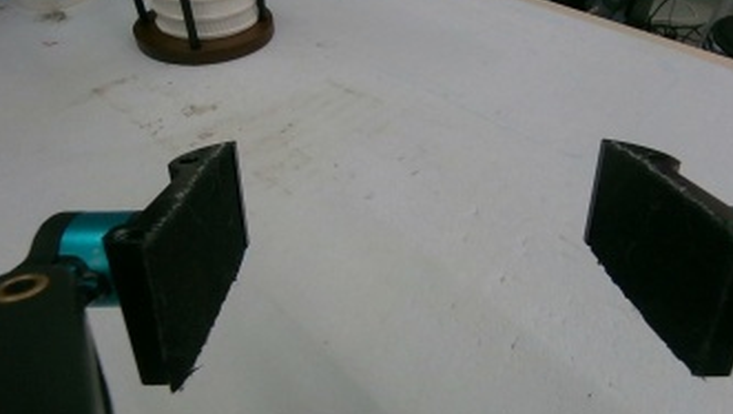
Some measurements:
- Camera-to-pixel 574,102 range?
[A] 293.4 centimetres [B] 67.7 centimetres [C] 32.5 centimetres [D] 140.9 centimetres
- C
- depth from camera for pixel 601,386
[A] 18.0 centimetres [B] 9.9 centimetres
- A
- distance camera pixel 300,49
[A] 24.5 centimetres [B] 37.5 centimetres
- B
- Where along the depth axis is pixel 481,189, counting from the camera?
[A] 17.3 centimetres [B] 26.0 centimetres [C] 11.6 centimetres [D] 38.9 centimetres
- B
